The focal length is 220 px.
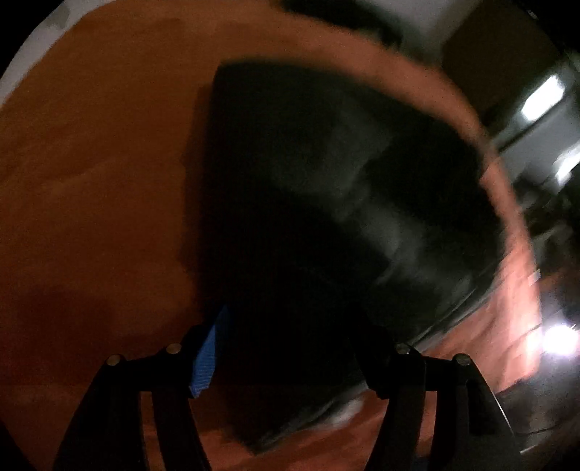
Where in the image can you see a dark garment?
(308, 181)

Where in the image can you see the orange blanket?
[91, 163]

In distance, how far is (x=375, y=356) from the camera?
0.242 feet

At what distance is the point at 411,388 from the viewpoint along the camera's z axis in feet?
0.169
